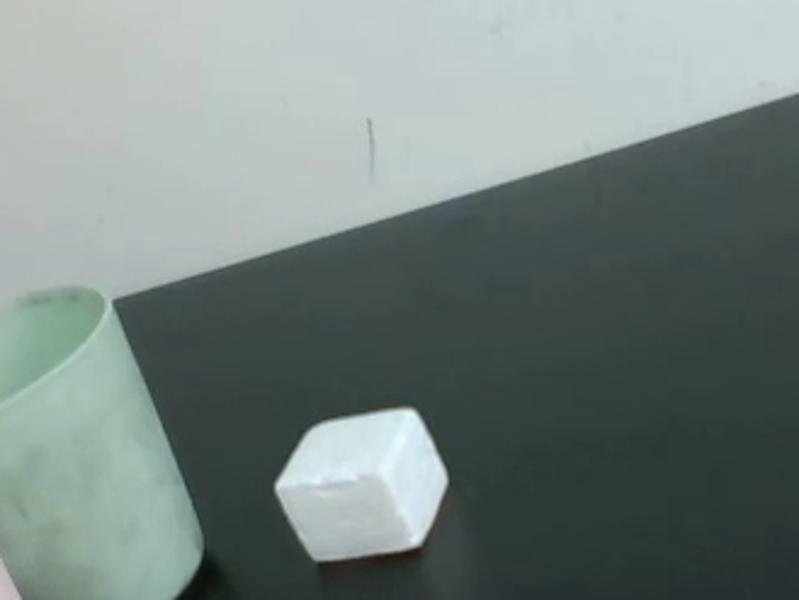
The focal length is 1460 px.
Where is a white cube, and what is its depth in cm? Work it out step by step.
Pixel: (365, 484)
Edge pixels: (281, 500), (444, 473)
Size in pixels = √((444 − 281)² + (500 − 473)²) = 165 px
True size ≈ 4.6 cm
Distance = focal length × true size ÷ size in pixels = 1460 × 4.6 ÷ 165 = 40.7 cm
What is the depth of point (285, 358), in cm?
52.7
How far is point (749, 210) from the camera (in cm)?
48.5
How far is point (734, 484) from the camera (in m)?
0.364
